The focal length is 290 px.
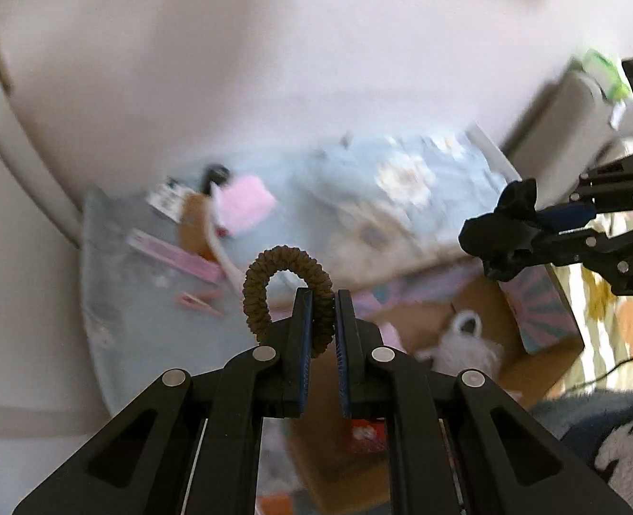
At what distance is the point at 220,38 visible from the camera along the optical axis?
0.212 m

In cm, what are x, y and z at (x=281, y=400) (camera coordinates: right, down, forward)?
(-0.9, 3.7, 6.9)

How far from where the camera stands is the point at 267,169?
1.321 ft

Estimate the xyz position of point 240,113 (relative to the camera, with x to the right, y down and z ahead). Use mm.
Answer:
(-90, -166, 305)

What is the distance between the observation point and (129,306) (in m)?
0.284

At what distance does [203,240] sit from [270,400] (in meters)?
0.294

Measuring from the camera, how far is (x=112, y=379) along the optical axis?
0.225 metres

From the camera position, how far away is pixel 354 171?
429mm

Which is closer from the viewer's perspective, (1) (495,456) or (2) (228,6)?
(1) (495,456)

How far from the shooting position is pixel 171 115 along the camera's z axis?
0.272 m

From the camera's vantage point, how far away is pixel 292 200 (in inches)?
15.43

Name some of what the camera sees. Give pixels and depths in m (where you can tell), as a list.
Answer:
- blue floral cloth (142, 312): 0.286 m
- box (547, 360): 0.277 m
- scrunchie (499, 231): 0.112 m
- pink strip (176, 256): 0.326 m
- brown hair tie (271, 293)

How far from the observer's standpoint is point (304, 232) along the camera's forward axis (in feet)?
1.227

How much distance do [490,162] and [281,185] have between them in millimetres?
434

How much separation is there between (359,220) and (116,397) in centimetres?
36.8

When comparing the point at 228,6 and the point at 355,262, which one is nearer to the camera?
the point at 228,6

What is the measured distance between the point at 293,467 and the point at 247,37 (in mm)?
439

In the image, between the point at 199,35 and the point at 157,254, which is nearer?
the point at 199,35
